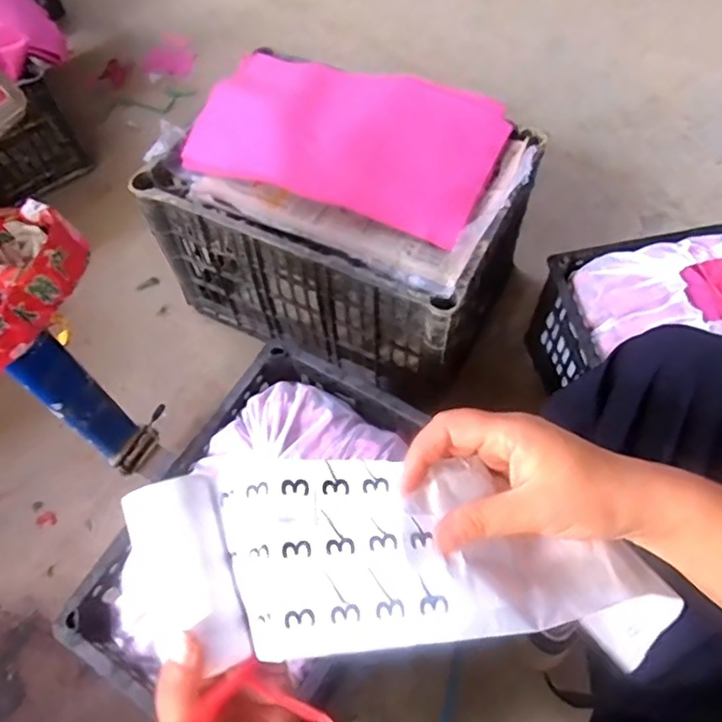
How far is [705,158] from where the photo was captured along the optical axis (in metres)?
1.155

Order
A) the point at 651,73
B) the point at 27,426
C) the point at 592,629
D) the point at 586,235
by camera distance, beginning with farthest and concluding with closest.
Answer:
the point at 651,73 > the point at 586,235 > the point at 27,426 > the point at 592,629

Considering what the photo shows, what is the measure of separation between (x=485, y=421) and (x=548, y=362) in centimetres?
64.4

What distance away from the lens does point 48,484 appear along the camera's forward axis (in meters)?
0.887

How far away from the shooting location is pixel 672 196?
3.599 ft

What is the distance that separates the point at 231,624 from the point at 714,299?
71.5cm

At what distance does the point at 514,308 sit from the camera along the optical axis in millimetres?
1024

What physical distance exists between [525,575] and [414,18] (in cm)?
136.5

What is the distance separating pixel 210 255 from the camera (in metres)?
0.871

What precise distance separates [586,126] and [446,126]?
0.536 meters

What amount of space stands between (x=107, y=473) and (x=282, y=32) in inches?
43.06

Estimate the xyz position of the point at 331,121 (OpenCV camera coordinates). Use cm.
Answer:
(-3.8, -30.8, 78.5)

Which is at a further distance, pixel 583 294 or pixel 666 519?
pixel 583 294

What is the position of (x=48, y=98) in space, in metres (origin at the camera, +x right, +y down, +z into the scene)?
(-0.554, -0.465, 1.083)

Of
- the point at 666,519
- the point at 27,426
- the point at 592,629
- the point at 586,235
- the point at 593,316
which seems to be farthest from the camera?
the point at 586,235

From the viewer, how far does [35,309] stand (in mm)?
497

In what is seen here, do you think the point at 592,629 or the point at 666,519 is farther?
the point at 592,629

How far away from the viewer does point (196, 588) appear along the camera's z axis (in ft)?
0.993

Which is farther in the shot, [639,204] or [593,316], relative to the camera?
[639,204]

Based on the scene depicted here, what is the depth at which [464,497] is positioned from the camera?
329 mm

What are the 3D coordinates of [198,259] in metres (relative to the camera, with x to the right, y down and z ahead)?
(-0.240, -0.150, 0.900)

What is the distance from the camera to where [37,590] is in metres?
0.818

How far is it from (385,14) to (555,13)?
1.243 feet
